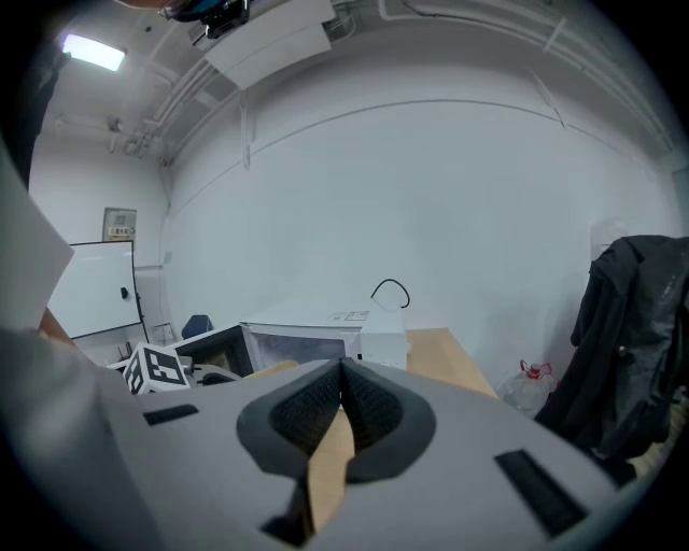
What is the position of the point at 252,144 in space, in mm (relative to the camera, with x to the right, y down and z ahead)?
(-745, -1055, 992)

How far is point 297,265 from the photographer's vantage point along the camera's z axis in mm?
936

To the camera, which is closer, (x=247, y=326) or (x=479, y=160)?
(x=247, y=326)

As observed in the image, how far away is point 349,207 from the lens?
2.736 ft

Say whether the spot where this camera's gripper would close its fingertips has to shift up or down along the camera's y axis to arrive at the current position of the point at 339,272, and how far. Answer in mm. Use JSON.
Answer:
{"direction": "up", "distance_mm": 68}

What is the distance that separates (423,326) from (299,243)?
0.822m

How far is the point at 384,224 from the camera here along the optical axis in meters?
0.794

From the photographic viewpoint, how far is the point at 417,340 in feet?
2.192

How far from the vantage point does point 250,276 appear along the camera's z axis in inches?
41.07

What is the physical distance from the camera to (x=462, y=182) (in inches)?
26.36

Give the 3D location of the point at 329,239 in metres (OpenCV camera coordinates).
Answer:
(-0.083, -0.198, 0.874)

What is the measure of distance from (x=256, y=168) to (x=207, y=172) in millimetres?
763

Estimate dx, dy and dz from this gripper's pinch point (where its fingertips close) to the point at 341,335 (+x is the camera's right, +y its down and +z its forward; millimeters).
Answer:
(0, 69, 216)

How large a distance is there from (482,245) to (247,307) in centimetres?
151.6

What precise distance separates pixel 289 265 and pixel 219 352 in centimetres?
68.2

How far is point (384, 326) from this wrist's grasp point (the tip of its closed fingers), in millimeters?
214

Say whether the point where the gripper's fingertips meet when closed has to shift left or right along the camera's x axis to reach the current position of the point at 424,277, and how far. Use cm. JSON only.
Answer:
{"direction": "right", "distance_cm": 40.2}

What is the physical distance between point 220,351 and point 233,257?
984 millimetres

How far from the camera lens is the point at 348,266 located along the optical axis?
0.857 metres

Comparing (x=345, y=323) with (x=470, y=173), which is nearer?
(x=345, y=323)

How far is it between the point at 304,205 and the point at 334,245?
0.317 meters

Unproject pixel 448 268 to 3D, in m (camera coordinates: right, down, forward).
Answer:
(0.511, -0.035, 0.727)

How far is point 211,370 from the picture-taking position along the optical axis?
197 millimetres

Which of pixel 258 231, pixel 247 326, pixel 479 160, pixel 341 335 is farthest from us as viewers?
pixel 258 231

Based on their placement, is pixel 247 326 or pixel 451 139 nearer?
pixel 247 326

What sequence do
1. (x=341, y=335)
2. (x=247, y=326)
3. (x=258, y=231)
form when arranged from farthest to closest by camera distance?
1. (x=258, y=231)
2. (x=247, y=326)
3. (x=341, y=335)

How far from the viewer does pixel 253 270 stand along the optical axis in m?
1.032
